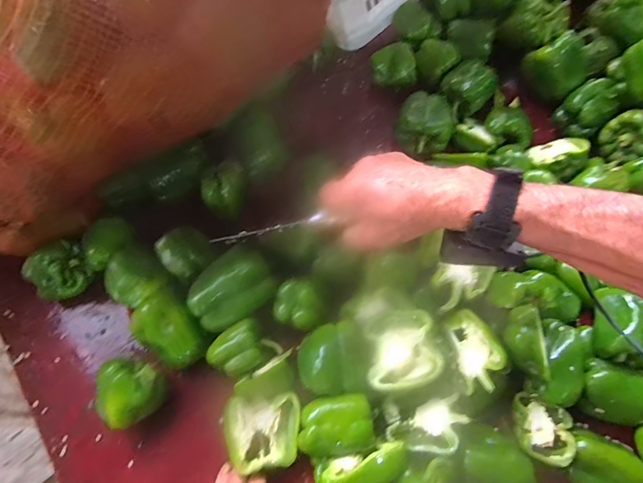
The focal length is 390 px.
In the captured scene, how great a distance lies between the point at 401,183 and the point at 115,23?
26.9 centimetres

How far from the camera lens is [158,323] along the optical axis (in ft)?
1.48

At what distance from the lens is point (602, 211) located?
0.877 ft

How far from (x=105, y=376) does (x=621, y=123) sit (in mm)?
755

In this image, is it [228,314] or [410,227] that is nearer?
[410,227]

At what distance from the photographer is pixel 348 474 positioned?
37.2 centimetres

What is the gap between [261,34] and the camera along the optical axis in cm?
41.1

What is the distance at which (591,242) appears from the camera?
0.27m

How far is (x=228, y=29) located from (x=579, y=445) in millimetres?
572

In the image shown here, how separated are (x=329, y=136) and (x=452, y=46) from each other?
0.26m

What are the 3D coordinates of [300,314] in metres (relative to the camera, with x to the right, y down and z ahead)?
(-0.025, 0.086, 0.453)

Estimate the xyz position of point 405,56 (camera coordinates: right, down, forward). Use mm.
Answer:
(135, -294, 625)

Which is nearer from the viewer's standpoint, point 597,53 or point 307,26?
point 307,26

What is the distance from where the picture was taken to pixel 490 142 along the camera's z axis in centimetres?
57.3

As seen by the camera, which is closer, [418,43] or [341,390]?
[341,390]

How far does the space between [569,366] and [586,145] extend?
1.001 ft

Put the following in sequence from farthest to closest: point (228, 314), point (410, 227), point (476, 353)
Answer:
1. point (228, 314)
2. point (476, 353)
3. point (410, 227)

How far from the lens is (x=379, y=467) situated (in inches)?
14.78

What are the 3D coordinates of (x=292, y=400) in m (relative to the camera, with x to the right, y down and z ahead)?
(-0.033, 0.182, 0.439)

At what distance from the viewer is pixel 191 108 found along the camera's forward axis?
40.8 cm

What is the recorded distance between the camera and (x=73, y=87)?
1.119 feet

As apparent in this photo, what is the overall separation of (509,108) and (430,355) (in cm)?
42.8

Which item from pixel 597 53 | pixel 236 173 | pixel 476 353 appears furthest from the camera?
pixel 597 53
